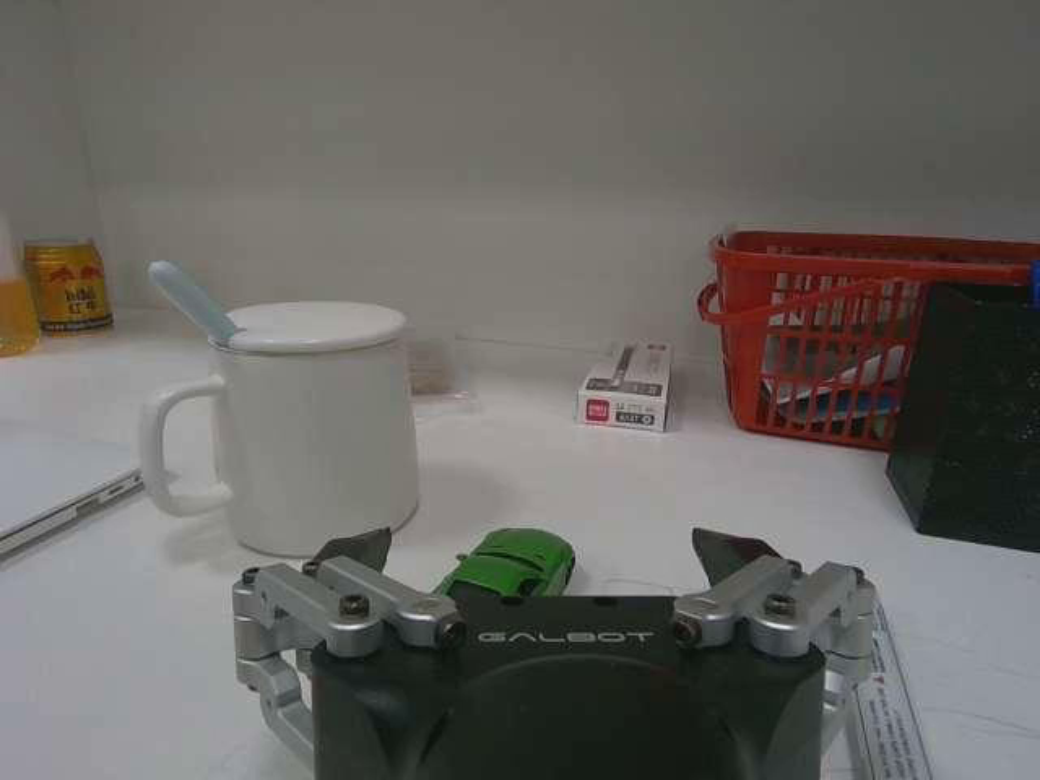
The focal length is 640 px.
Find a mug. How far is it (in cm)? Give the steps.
Location: (301, 423)
Edge pixels: (140, 437), (412, 424)
Size in the image = √((412 - 140)² + (437 - 424)²) = 272 px
Actual size ≈ 10.9 cm
Distance = focal length · actual size / size in the image = 640 · 10.9 / 272 = 25.6 cm
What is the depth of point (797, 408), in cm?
39.4
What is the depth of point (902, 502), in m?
0.32
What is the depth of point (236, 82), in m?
0.64
